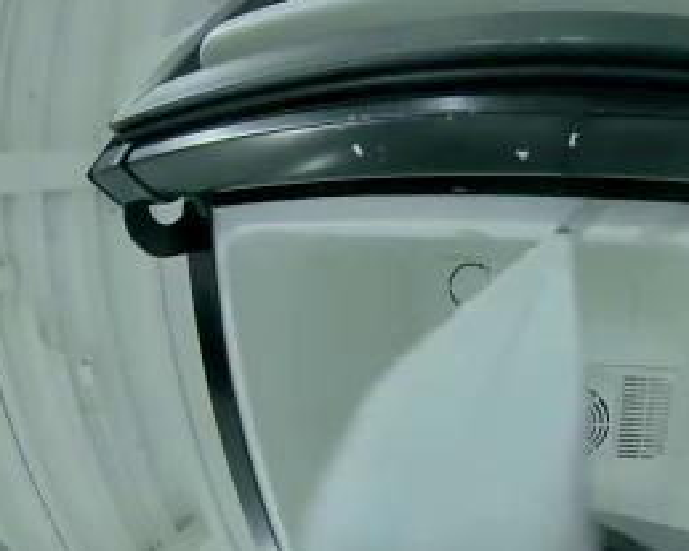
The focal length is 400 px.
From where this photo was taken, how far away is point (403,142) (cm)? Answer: 11.9 cm.
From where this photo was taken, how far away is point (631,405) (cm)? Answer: 28.1 cm.
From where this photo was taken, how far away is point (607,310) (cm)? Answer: 28.4 cm.
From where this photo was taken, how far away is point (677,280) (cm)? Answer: 24.6 cm.
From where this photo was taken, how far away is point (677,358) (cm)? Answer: 25.3 cm.
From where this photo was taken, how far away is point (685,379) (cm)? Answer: 25.0 cm.
